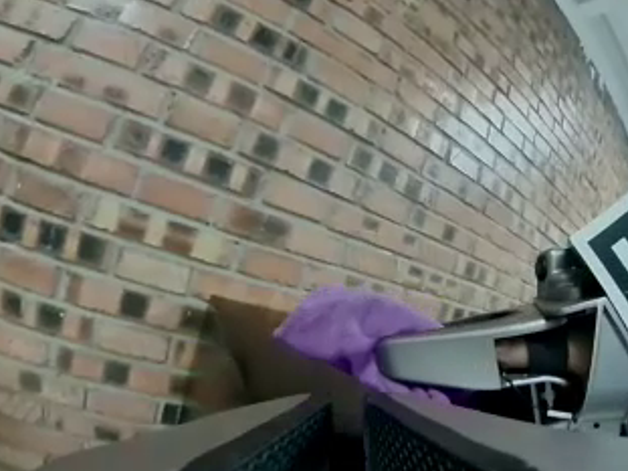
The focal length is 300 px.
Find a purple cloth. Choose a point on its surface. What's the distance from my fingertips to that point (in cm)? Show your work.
Where the fingertips would meet: at (357, 373), depth: about 11.0 cm
Purple cloth: at (338, 326), depth: about 18.7 cm
Forward = object depth - fingertip depth = 18.7 - 11.0 = 7.7 cm
Right of the fingertips: about -0.7 cm
Down from the fingertips: about 0.5 cm
Total distance = sqrt(forward^2 + right^2 + down^2) = sqrt(7.7^2 + (-0.7)^2 + 0.5^2) = 7.7 cm
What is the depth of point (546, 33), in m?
0.904
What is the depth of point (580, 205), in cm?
108.3
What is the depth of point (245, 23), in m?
0.450
